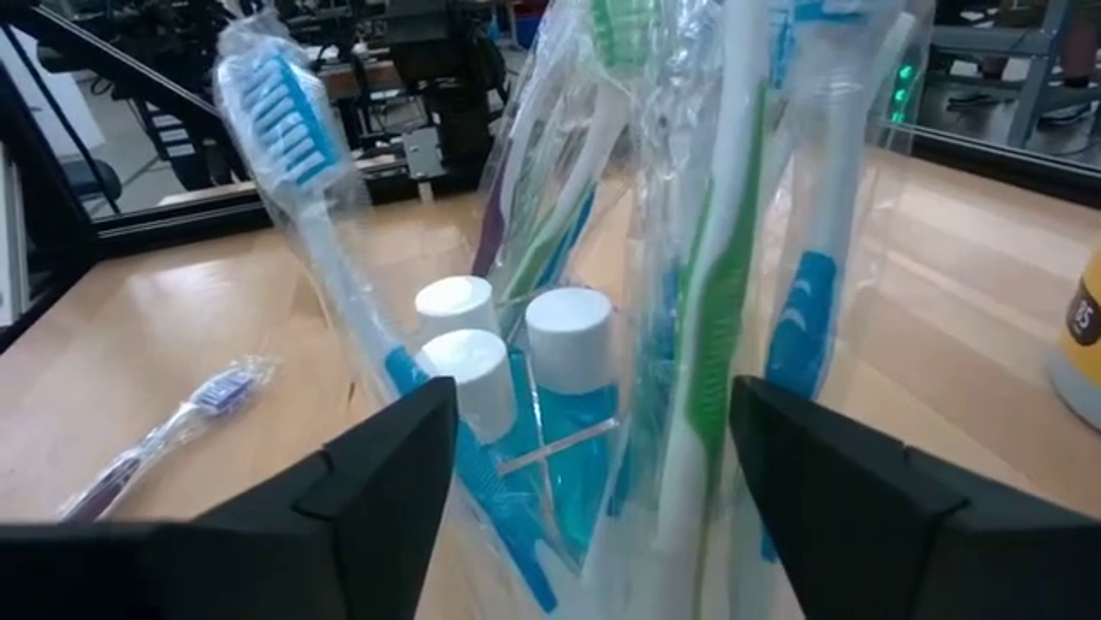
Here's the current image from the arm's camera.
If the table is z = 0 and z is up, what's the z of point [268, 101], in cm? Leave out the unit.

15.7

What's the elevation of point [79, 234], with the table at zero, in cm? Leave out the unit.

2.4

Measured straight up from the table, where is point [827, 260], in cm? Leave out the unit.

12.5

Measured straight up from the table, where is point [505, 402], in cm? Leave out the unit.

8.4

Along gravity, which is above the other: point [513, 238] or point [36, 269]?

point [513, 238]

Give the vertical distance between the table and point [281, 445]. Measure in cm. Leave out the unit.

0.0

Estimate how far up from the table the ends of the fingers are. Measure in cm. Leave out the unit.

9.9

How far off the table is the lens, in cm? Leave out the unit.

17.2

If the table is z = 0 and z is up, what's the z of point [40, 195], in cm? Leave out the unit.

6.2

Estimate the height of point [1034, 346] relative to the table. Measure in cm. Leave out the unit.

0.0

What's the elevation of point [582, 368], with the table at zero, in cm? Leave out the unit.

8.4

